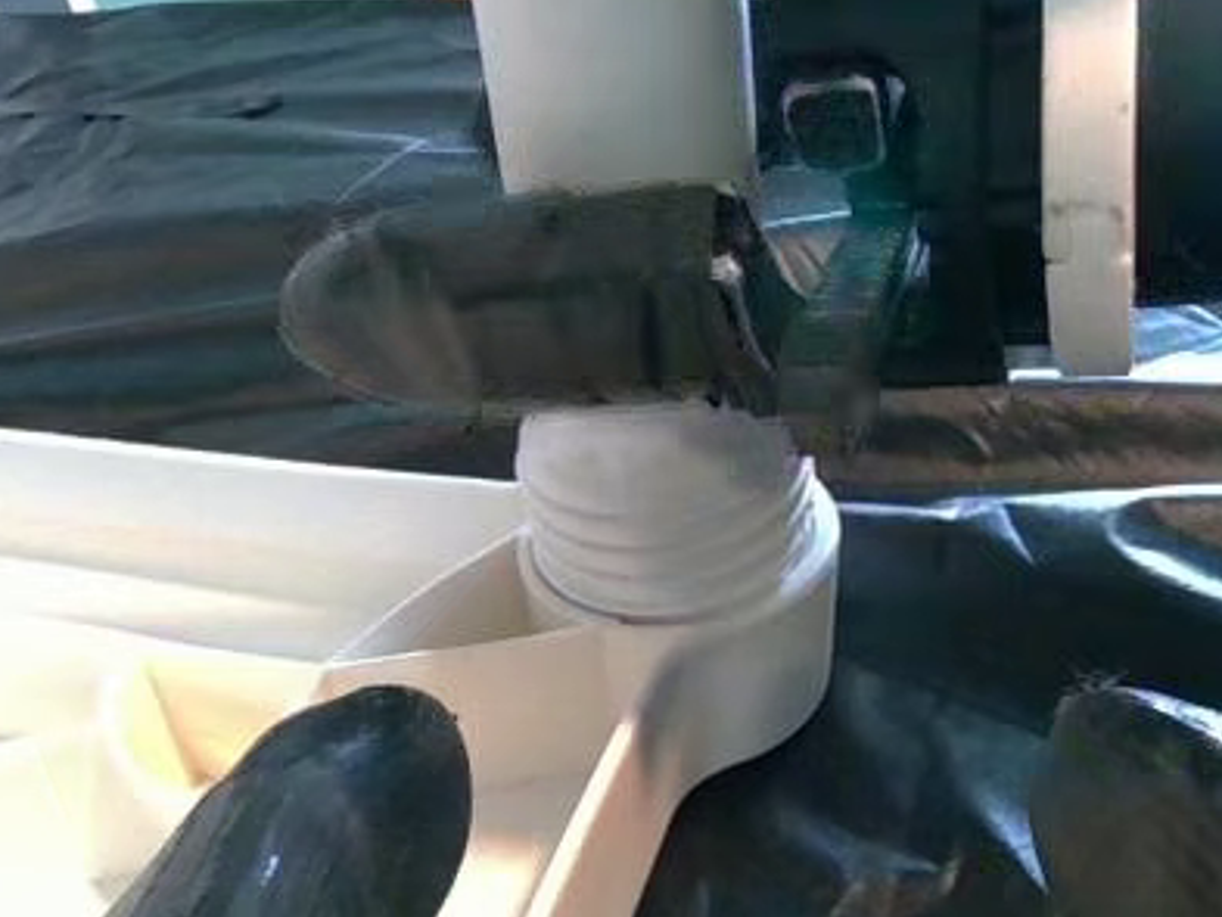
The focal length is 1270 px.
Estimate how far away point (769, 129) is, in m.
0.159
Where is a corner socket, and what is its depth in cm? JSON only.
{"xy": [679, 610], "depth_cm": 18.2}
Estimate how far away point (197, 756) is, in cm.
19.7
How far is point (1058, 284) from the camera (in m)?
0.136
